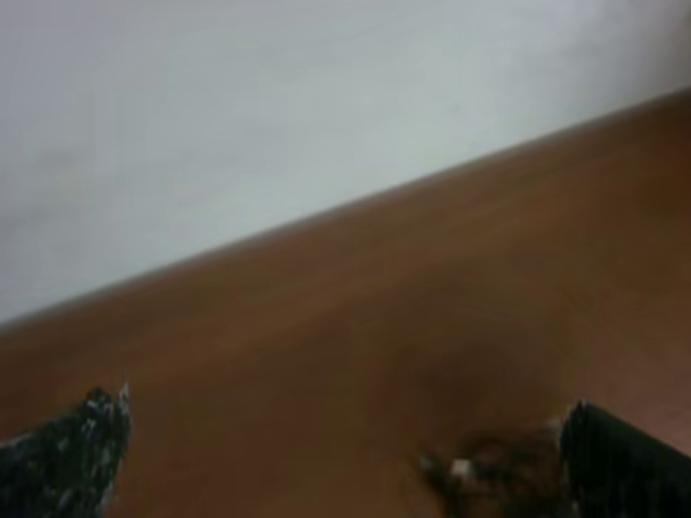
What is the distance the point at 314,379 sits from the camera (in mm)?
466

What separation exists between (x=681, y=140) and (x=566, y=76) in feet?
0.776

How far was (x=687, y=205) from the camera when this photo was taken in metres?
0.615

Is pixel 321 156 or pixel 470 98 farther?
pixel 470 98

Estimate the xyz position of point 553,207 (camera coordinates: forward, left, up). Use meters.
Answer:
(0.623, -0.280, 0.069)

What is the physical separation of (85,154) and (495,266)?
45.3cm

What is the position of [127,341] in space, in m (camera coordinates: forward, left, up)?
(0.508, 0.236, -0.090)

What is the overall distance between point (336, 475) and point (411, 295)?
0.695 ft

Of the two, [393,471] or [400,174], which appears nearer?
[393,471]

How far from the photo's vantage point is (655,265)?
545 millimetres

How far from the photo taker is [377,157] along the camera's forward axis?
1.963 feet

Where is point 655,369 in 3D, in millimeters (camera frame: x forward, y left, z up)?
(454, -307, -109)

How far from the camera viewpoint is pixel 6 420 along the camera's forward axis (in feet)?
1.481

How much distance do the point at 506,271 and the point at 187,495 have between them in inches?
15.94

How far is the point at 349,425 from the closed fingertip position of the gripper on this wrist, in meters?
0.357

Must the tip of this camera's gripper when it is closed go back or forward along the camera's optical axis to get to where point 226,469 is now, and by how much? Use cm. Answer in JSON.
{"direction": "forward", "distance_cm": 31.5}

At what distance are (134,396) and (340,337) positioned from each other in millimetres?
213

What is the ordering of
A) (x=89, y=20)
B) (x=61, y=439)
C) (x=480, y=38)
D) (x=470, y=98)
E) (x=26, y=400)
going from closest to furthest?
(x=61, y=439), (x=89, y=20), (x=26, y=400), (x=480, y=38), (x=470, y=98)

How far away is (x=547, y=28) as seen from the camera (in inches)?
22.61

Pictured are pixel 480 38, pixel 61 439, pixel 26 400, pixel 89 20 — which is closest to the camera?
pixel 61 439

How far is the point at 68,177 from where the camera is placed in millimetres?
450

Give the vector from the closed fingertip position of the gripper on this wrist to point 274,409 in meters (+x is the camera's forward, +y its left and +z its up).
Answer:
(0.352, 0.068, -0.110)

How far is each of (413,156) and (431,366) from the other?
0.289m

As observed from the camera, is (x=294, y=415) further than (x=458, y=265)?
No

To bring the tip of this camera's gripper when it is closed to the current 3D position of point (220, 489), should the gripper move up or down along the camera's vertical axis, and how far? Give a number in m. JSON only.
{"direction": "down", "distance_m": 0.164}

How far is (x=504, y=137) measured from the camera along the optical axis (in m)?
0.675

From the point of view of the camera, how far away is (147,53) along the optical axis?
16.13 inches
